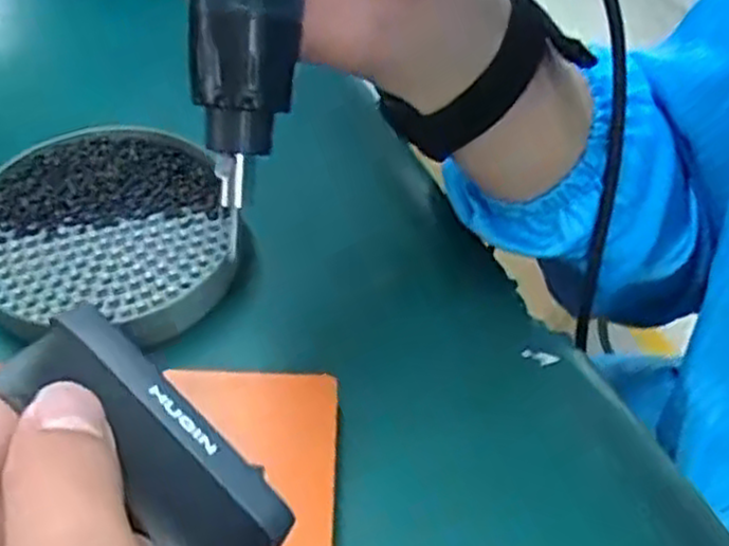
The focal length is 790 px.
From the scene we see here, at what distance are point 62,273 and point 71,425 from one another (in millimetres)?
198

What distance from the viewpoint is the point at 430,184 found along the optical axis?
396mm

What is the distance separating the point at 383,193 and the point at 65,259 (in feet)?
0.492

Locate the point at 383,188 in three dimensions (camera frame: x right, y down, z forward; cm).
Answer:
(0.9, -4.1, 39.0)

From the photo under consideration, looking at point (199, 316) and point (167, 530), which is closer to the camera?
point (167, 530)

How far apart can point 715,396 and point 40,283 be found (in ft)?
0.918

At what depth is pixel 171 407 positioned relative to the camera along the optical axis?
0.591 ft

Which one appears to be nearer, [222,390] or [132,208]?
[222,390]

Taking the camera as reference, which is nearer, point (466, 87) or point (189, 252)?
point (466, 87)

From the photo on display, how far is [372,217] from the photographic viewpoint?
15.02 inches

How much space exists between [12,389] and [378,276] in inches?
8.54

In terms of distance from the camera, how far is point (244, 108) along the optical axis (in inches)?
9.11

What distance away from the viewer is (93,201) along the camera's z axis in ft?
1.169

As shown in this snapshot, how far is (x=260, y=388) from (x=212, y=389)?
0.059 feet

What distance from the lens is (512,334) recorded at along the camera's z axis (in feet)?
1.117

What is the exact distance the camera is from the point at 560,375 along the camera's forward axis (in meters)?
0.322

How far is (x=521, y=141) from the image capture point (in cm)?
31.0

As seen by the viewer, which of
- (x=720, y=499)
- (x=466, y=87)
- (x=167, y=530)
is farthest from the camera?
(x=720, y=499)

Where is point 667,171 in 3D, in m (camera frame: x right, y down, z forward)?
(0.133, -0.044, 0.350)

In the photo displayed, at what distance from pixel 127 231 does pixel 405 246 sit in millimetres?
127

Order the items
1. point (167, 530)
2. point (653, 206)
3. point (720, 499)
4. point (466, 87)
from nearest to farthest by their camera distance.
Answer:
1. point (167, 530)
2. point (466, 87)
3. point (720, 499)
4. point (653, 206)

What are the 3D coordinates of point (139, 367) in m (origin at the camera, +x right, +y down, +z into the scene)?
(-0.052, 0.022, 0.181)

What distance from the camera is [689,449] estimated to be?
0.324 metres
